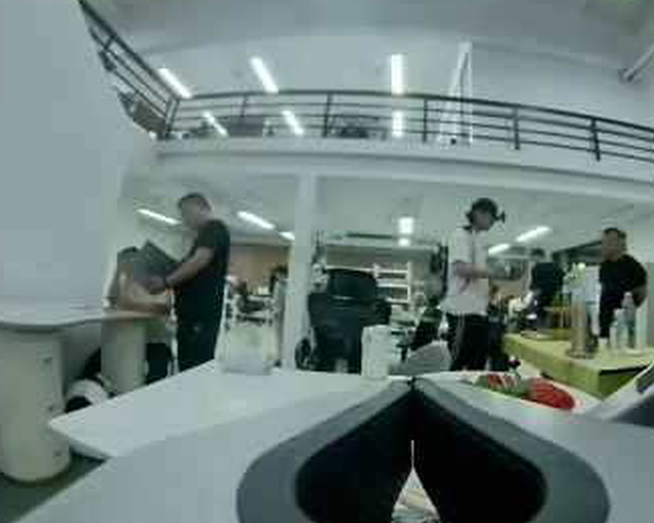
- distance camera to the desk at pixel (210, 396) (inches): 31.4
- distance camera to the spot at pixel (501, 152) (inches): 129.0
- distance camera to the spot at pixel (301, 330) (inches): 141.1
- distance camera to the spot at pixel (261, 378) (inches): 39.4
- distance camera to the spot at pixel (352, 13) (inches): 162.4
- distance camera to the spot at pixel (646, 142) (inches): 117.1
